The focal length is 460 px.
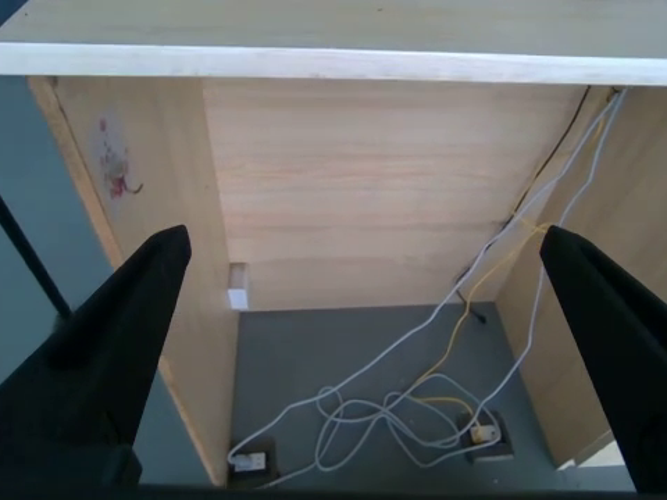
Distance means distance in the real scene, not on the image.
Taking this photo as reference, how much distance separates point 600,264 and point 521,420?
1.223 m

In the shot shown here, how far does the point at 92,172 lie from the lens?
31.0cm

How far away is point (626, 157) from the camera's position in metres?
0.866

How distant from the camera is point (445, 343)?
4.215 feet

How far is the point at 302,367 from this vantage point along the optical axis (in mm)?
1219

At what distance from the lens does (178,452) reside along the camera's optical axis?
1029 mm

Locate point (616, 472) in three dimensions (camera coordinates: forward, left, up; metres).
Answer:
(1.094, -0.671, -0.529)

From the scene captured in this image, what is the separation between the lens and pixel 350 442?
1113 mm

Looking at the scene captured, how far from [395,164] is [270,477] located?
2.466ft

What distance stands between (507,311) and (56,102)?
49.09 inches

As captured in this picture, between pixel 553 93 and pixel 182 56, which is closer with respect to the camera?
pixel 182 56

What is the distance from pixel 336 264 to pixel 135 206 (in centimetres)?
82.0

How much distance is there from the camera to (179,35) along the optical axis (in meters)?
0.245

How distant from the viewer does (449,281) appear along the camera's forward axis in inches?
51.13

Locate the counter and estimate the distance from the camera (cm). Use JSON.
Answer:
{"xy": [307, 59], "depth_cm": 24.2}

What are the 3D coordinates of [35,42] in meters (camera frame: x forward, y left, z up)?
(0.232, 0.146, 0.102)

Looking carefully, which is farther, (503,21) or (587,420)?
(587,420)

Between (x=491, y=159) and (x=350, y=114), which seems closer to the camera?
(x=350, y=114)
